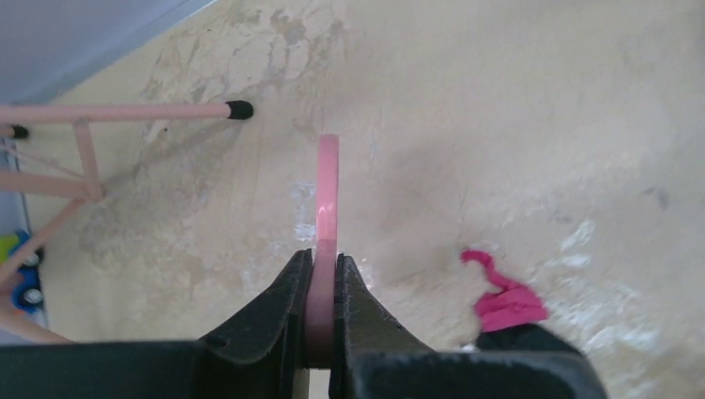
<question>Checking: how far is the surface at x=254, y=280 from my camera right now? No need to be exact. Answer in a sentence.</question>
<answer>Measured from the camera, the surface at x=254, y=280 is 40 centimeters away.</answer>
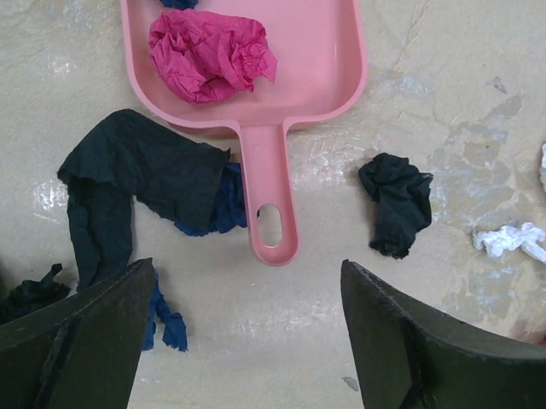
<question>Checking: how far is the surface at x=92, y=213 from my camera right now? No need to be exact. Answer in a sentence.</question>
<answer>Measured from the camera, the surface at x=92, y=213 is 21 centimeters away.</answer>
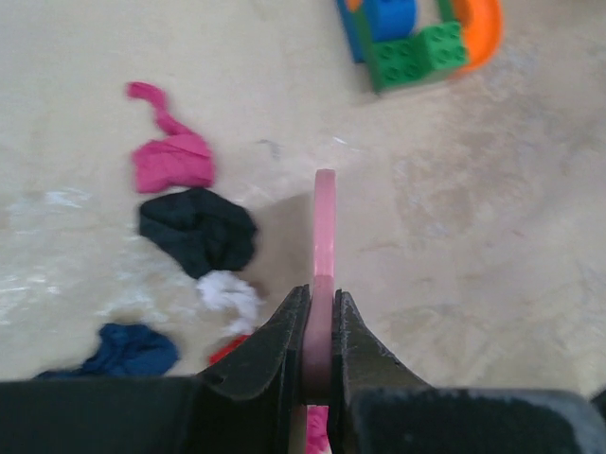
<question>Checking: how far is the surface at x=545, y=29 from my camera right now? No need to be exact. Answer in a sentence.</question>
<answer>Measured from the camera, the surface at x=545, y=29 is 38 centimeters away.</answer>
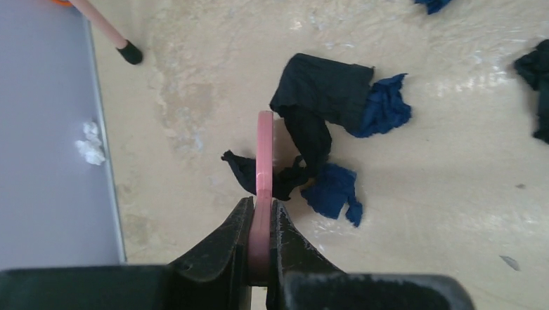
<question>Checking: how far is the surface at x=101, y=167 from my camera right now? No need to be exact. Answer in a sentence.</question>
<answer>Measured from the camera, the surface at x=101, y=167 is 45 centimeters away.</answer>
